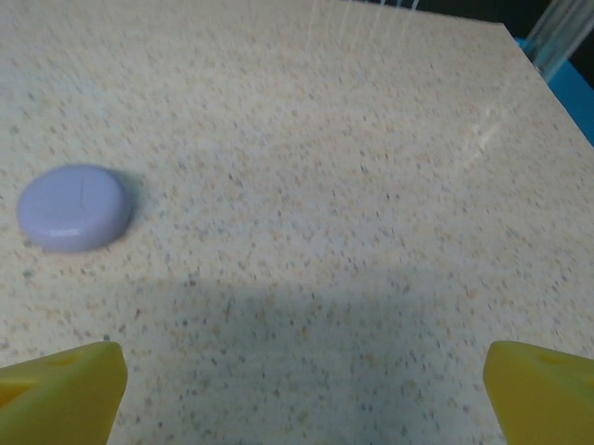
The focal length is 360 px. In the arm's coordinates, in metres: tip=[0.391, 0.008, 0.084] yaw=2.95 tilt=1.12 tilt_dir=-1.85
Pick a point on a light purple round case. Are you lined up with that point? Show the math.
Light purple round case: at (75, 209)
Spot straight below the gripper: (273, 414)
Gap right in the picture ≈ -0.098 m
Gap up in the picture ≈ 0.081 m
Picture right, in the arm's axes = (cos(yaw), sin(yaw)) = (cos(2.95), sin(2.95)) = (-0.982, 0.190)
Picture up, in the arm's axes = (-sin(yaw), cos(yaw)) = (-0.190, -0.982)
Move = gap right × picture right + gap up × picture up = -0.098 × (-0.982, 0.190) + 0.081 × (-0.190, -0.982) = (0.081, -0.098) m
Target = tip + move = (0.391, 0.008) + (0.081, -0.098) = (0.472, -0.090) m
Length of the move = √(0.081² + (-0.098)²) = 0.127 m
Lined up (within 0.02 m)? 0.127 ≥ 0.02, so no
